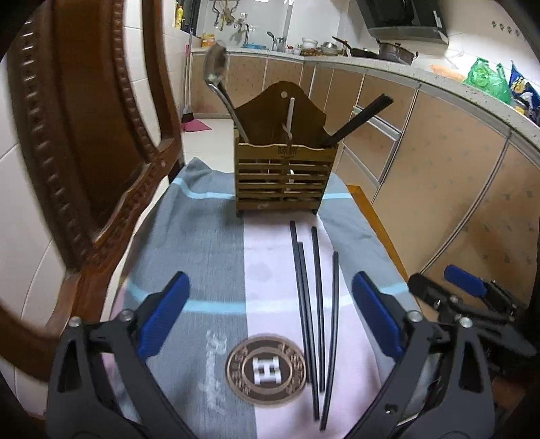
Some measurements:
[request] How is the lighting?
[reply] Bright and fairly even
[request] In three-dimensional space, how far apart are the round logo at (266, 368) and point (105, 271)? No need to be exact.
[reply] 0.18 meters
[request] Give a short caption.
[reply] Robot gripper above dark sticks in a kitchen
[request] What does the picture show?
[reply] Black gripper jaws reach over a cloth-covered surface with dark sticks and a slatted wooden holder containing utensils, in a kitchen.
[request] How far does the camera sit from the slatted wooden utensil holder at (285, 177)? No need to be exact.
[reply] Somewhere near 0.29 meters.
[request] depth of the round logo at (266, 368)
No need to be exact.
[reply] Looks like 0.17 meters.
